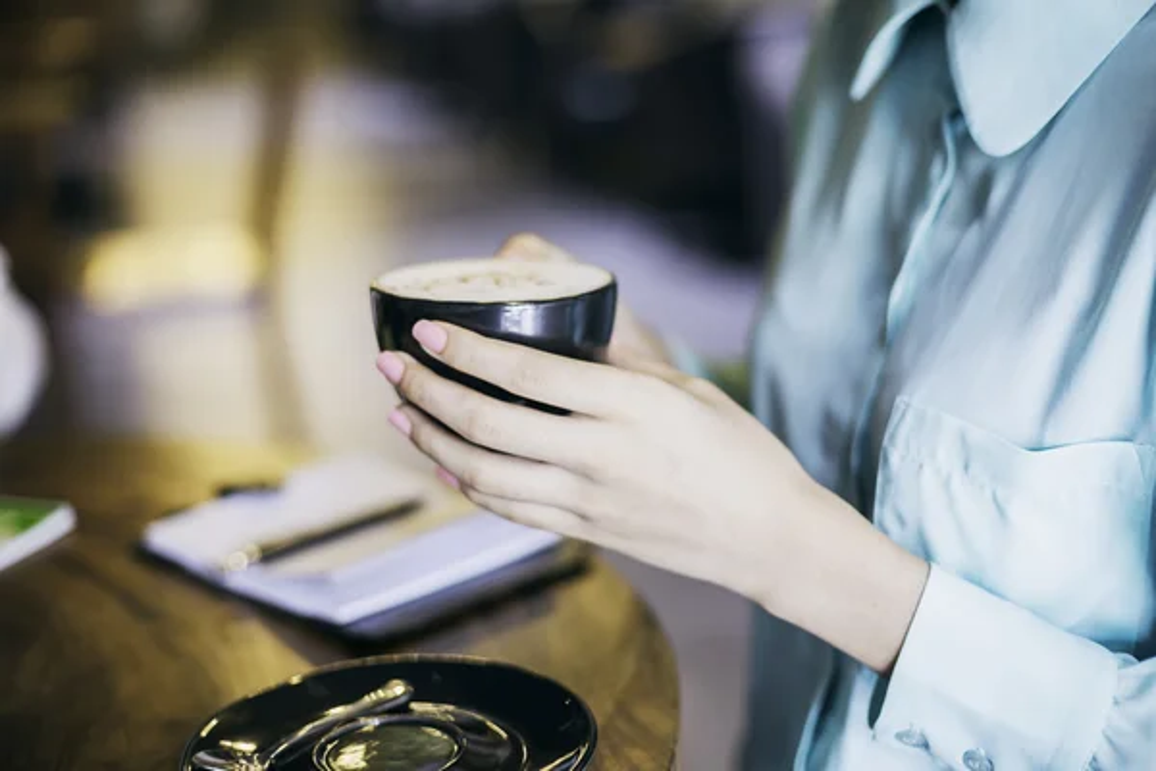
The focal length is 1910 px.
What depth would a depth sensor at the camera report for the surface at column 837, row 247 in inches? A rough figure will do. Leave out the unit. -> 38
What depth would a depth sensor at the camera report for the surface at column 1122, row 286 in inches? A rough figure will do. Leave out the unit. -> 30
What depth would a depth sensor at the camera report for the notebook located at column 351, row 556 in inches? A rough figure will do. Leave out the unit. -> 35
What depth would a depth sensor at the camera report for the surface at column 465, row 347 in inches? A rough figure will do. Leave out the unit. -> 27
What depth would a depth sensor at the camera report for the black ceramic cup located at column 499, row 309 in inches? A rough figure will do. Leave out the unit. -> 28
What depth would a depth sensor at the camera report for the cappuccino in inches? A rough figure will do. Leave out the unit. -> 31
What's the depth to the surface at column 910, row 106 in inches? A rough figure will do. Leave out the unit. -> 37
